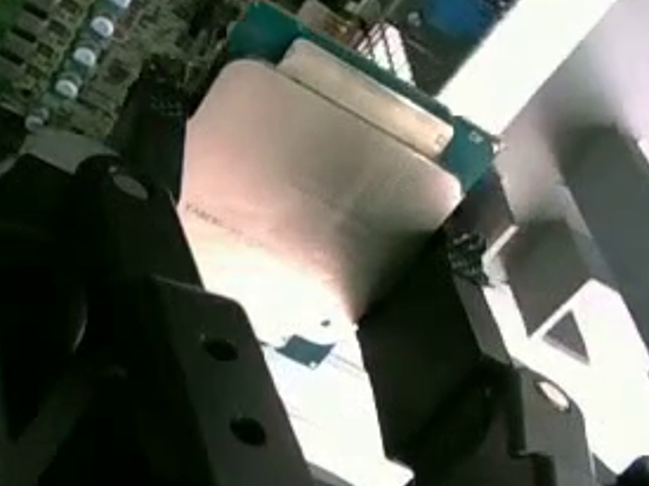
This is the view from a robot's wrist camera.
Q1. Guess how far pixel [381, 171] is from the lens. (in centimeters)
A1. approximately 14.5 centimeters

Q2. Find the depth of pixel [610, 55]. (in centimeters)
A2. approximately 37.1 centimeters

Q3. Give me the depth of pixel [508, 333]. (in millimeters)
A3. approximately 453 millimeters

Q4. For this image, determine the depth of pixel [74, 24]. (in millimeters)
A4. approximately 334 millimeters

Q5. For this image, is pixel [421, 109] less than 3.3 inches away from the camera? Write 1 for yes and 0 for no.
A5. 0

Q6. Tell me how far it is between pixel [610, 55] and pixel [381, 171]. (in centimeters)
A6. approximately 25.4 centimeters

